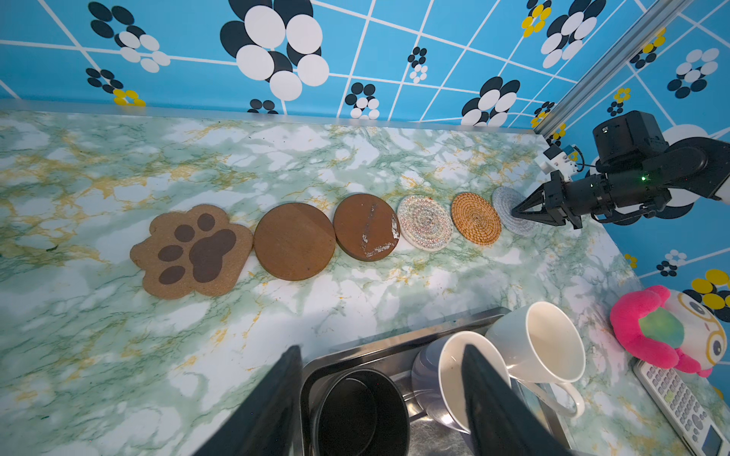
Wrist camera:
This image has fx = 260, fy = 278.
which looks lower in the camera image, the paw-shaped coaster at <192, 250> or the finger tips the finger tips
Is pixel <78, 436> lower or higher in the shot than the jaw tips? lower
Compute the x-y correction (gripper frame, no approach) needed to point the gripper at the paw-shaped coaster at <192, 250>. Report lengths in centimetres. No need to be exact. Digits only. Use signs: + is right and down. (-23, 10)
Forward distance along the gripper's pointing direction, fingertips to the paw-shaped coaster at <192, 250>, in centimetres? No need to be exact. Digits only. 21
